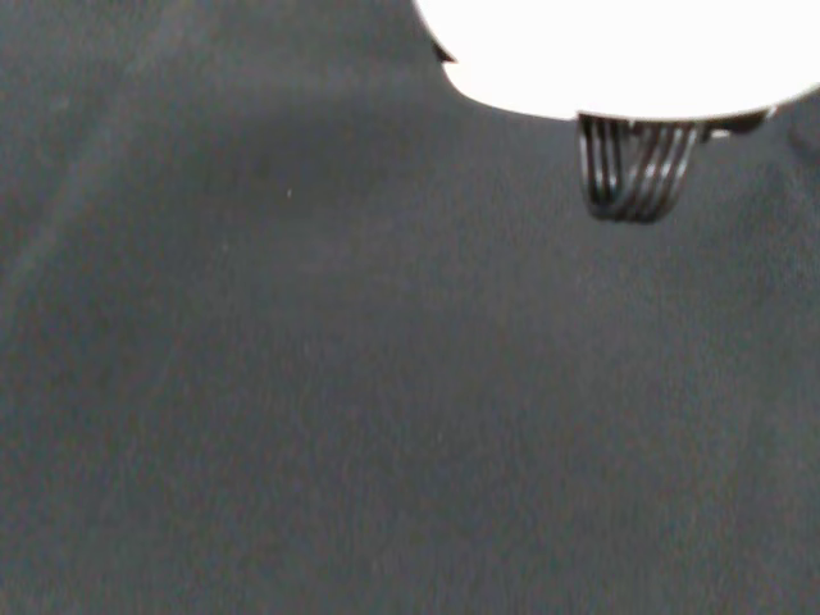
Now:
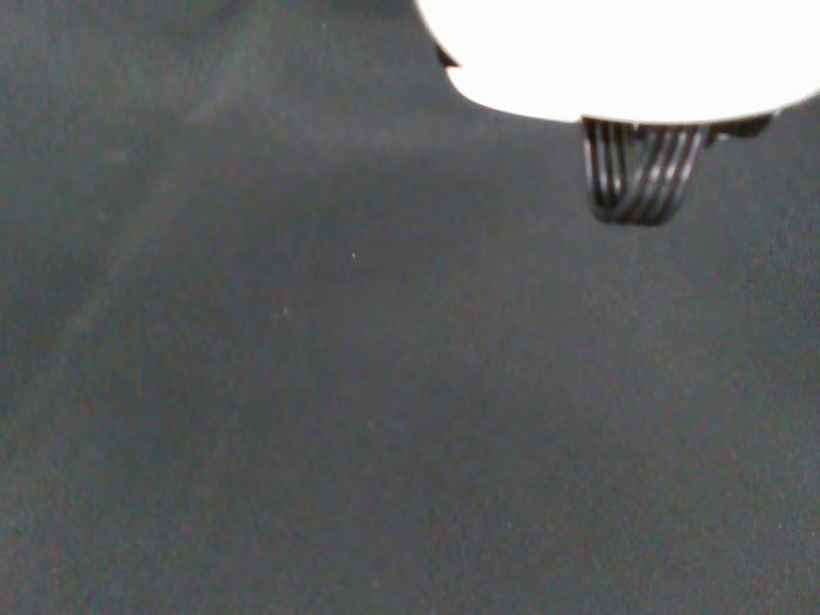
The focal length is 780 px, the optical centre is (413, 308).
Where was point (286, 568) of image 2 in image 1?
[227, 482]
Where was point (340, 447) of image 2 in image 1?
[278, 370]
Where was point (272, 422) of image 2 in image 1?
[213, 349]
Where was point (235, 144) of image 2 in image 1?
[174, 89]
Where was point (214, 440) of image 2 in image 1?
[157, 367]
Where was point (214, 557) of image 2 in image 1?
[158, 475]
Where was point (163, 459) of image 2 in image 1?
[108, 386]
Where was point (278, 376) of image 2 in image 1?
[219, 306]
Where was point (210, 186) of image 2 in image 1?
[151, 130]
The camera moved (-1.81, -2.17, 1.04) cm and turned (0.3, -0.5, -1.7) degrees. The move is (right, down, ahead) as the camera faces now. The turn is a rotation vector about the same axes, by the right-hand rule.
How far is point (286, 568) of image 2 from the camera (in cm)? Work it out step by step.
In image 1: (227, 482)
Lens distortion: small
Without the rotation = (227, 482) rotated by (-0.3, 0.5, 1.7) degrees = (229, 480)
Parallax in y = 480 - 568 = -88 px
Pixels from centre = 480 - 308 = 172 px
Depth = (focal length × move down - pixels from centre × move ahead) / parallax = (780 × (-2.17) - 172 × 1.04) / (-88) = (-1692.6 - 178.88) / (-88) = -1871.48 / (-88) = 21.3 cm
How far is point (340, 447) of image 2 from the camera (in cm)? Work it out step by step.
In image 1: (278, 370)
Lens distortion: small
Without the rotation = (278, 370) rotated by (-0.3, 0.5, 1.7) degrees = (283, 370)
Parallax in y = 370 - 447 = -77 px
Pixels from centre = 370 - 308 = 62 px
Depth = (focal length × move down - pixels from centre × move ahead) / parallax = (780 × (-2.17) - 62 × 1.04) / (-77) = (-1692.6 - 64.48) / (-77) = -1757.08 / (-77) = 22.8 cm
